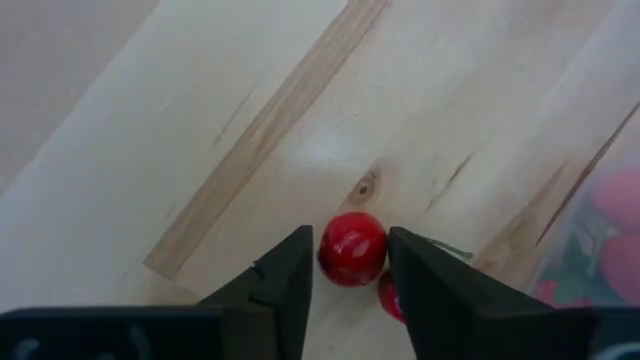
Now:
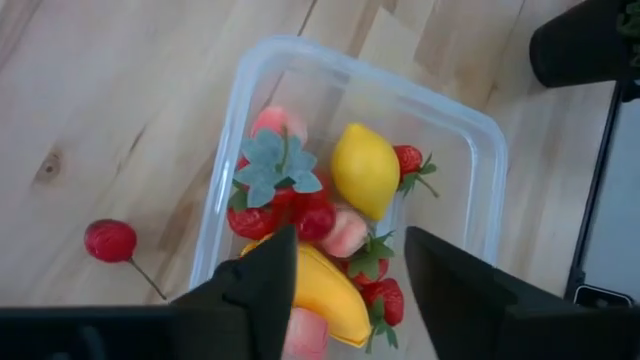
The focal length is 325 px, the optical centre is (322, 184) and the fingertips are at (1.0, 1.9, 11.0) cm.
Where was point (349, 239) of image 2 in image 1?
out of view
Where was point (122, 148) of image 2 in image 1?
[441, 178]
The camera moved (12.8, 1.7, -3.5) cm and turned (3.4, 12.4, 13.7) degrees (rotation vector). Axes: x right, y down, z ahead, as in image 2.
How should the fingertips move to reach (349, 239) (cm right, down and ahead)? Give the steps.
Match in image 1: out of view, so can't triangulate
Depth ≈ 19.5 cm
Right of the camera = (x − centre x) × depth ÷ focal length = (349 − 322) × 19.5 ÷ 325 = 1.6 cm
Down from the camera = (y − centre y) × depth ÷ focal length = (239 − 184) × 19.5 ÷ 325 = 3.3 cm
From the fingertips = (right, down, depth) − fingertips = (1.6, 3.3, 19.5) − (1.0, 1.9, 11.0) = (0.6, 1.4, 8.5) cm
Between the fingers? no
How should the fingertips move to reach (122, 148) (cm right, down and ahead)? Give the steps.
Match in image 1: (441, 178)
Lens distortion: small
Without the rotation = (441, 178) rotated by (-3.4, -12.4, -13.7) degrees = (364, 179)
Parallax in x = 364 − 122 = 242 px
Pixels from centre = 364 − 322 = 42 px
Depth = (focal length × move right − pixels from centre × move ahead) ÷ parallax = (325 × 12.8 − 42 × (-3.5)) ÷ 242 = (4160 − (-147)) ÷ 242 = 4307 ÷ 242 = 17.8 cm
Right of the camera = (x − centre x) × depth ÷ focal length = (122 − 322) × 17.8 ÷ 325 = -11.0 cm
Down from the camera = (y − centre y) × depth ÷ focal length = (148 − 184) × 17.8 ÷ 325 = -2.0 cm
From the fingertips = (right, down, depth) − fingertips = (-11.0, -2.0, 17.8) − (1.0, 1.9, 11.0) = (-12.0, -3.9, 6.8) cm
Between the fingers? no
